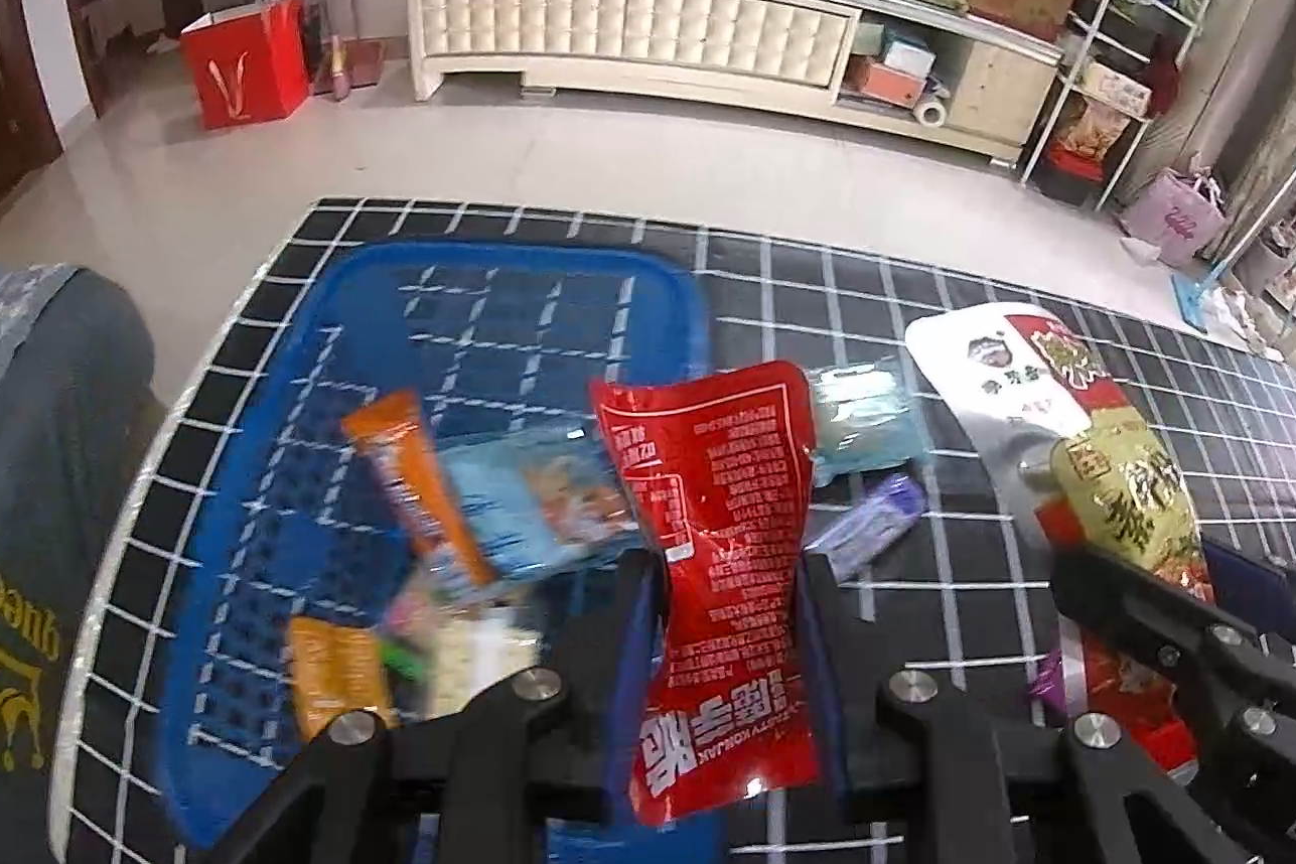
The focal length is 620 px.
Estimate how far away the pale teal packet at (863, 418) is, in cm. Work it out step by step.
Physical span ≈ 6.4 cm
Opposite edges: (854, 366), (874, 472)
Apparent span = √((874 - 854)² + (472 - 366)²) = 108 px
Distance = focal length × physical span / apparent span = 620 × 6.4 / 108 = 36.7 cm
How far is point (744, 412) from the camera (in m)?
0.119
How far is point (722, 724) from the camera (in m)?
0.113
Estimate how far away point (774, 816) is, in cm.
24.1
